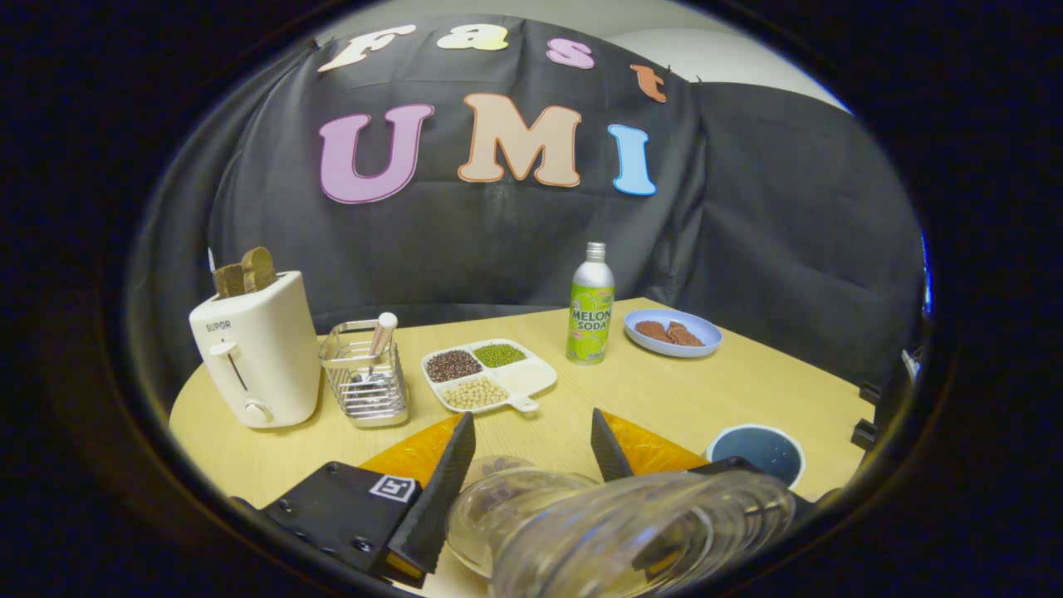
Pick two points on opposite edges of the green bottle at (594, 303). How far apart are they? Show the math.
Real size ≈ 5.4 cm
Edge pixels: (570, 301), (611, 305)
Size in the image = √((611 − 570)² + (305 − 301)²) = 41 px
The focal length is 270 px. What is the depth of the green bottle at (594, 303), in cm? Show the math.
Depth = focal length × real size / size in the image = 270 × 5.4 / 41 = 35.6 cm
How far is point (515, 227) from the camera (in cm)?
65.2
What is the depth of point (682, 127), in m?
0.725
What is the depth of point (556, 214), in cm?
68.0
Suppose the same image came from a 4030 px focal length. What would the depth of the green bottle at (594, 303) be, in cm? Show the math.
Depth = focal length × real size / size in the image = 4030 × 5.4 / 41 = 530.8 cm
